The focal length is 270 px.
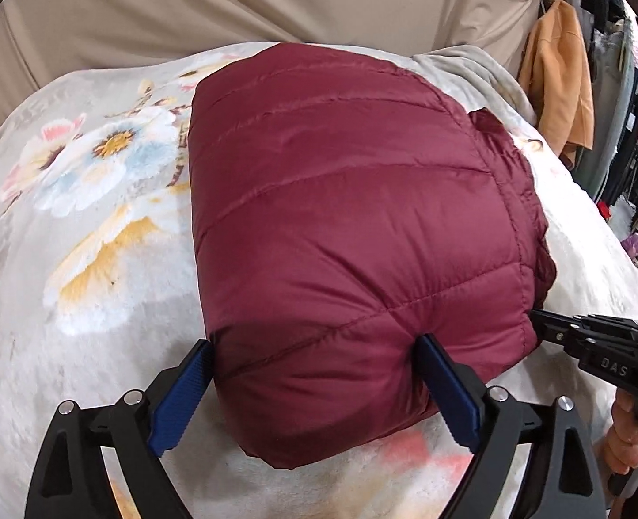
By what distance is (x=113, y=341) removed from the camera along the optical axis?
0.144 metres

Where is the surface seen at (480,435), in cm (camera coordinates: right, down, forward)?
(4.7, 5.0, 5.6)

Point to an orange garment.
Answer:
[556,73]

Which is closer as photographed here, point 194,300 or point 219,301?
point 219,301

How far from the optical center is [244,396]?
3.92 inches

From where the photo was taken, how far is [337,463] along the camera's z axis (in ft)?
0.414

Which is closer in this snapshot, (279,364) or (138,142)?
(279,364)

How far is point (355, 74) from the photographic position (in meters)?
0.171

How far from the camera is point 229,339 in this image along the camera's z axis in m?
0.106

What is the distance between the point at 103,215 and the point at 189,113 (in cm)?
21.1

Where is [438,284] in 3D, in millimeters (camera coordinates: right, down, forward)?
(55, 11, 117)

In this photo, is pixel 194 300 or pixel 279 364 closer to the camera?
pixel 279 364

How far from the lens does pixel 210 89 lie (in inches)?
7.54

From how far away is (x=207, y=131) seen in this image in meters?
0.167

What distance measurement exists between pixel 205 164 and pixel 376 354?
146mm

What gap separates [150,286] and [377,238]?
0.164 metres

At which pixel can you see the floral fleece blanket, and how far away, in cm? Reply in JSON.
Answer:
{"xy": [93, 206], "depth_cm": 21.5}

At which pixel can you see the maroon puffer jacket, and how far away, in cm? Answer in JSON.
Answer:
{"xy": [348, 223], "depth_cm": 11.6}

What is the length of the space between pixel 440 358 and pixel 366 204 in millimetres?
73

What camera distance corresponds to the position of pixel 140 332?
0.153 metres
